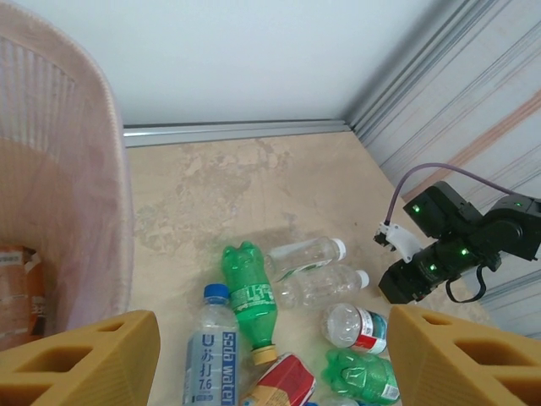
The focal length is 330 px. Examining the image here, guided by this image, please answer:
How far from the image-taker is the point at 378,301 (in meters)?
0.60

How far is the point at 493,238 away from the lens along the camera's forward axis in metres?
0.42

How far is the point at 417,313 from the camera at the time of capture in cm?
8.4

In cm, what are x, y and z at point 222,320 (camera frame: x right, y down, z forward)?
(-5.4, 14.5, 39.7)

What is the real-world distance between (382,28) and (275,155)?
15.50 inches

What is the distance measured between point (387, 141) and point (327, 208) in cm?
36.2

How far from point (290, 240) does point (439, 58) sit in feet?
1.92

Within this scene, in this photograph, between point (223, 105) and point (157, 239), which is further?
point (223, 105)

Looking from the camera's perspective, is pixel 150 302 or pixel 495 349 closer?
pixel 495 349

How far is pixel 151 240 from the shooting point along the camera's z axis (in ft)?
1.53

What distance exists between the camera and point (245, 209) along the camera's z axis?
22.88 inches

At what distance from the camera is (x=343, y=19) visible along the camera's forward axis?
66.8cm

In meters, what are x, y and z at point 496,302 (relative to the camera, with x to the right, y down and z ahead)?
(0.546, 0.241, 0.775)

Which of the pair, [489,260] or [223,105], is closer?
[489,260]

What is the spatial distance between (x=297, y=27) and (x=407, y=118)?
0.41m

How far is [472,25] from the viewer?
71.7cm

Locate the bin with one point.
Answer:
(77, 169)

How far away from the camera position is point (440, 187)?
475mm
